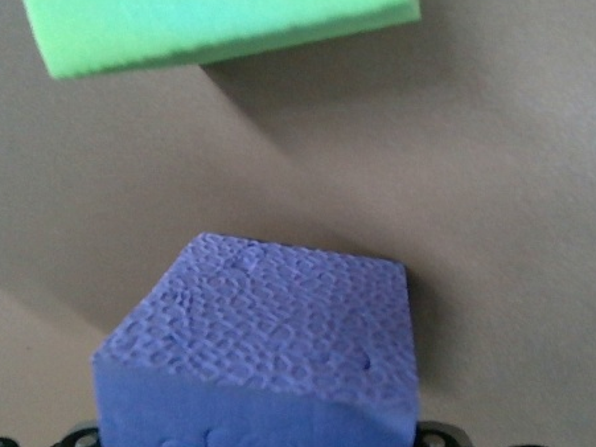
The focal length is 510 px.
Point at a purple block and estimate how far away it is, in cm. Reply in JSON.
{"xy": [257, 382], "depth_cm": 8.9}
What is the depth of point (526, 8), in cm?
11.8
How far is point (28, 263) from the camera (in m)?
0.175
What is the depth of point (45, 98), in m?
0.153
